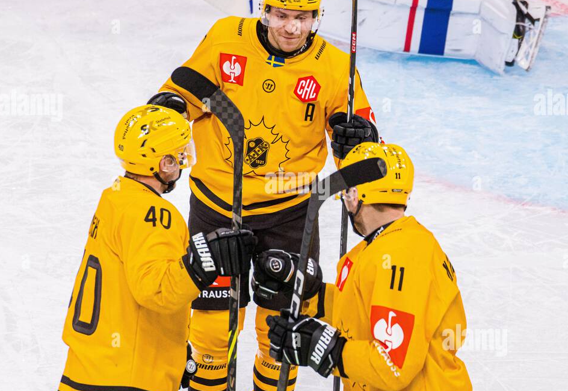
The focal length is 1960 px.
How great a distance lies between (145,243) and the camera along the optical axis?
4.96 metres

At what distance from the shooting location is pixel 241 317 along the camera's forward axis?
6.91 meters

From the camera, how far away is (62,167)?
10.0m

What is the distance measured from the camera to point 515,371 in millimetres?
7426

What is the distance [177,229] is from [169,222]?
71 mm

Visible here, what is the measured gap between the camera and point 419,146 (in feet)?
35.0

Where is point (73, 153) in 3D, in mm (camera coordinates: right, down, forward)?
(-1106, -218, 10268)

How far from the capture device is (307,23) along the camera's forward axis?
20.5ft

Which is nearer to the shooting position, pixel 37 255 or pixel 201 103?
pixel 201 103

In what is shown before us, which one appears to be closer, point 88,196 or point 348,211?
point 348,211

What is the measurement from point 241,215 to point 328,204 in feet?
13.5

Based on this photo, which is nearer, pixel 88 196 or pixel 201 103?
pixel 201 103

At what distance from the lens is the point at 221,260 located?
196 inches

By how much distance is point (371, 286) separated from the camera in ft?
15.8

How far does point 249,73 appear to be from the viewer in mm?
6411

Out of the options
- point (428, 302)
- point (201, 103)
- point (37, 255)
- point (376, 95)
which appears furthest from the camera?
point (376, 95)

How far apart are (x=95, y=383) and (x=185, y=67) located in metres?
1.76

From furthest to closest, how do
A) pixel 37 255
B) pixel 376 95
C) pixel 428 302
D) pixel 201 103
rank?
pixel 376 95 → pixel 37 255 → pixel 201 103 → pixel 428 302

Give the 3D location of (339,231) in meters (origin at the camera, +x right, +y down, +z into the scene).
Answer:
(0.26, 0.17, 9.27)

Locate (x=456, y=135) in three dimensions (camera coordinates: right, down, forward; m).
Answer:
(0.96, -0.33, 10.88)

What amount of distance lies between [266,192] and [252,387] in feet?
3.92

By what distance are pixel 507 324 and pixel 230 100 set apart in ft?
8.39

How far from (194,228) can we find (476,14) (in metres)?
5.68
